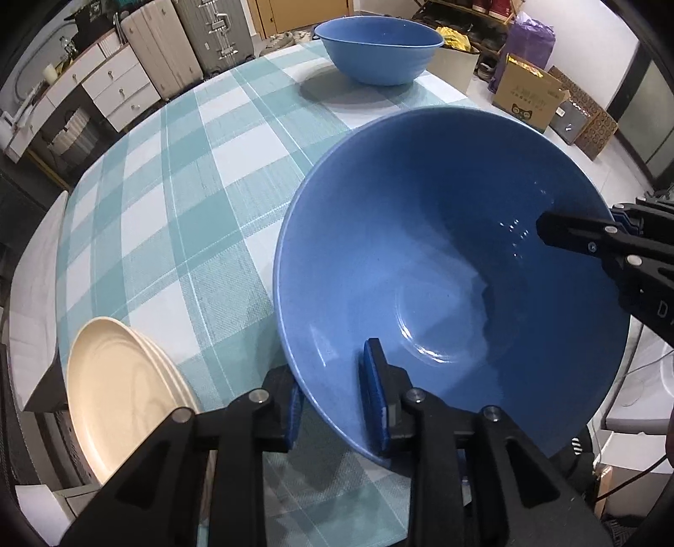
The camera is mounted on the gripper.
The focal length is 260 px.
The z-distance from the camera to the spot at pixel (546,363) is 11.0cm.
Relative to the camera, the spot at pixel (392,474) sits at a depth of 14.7cm.
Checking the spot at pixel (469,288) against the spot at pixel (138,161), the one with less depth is the spot at pixel (469,288).
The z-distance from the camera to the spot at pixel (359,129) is 10.8cm.
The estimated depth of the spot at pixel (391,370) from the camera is 9.3cm.
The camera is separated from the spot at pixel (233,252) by 21.3cm.
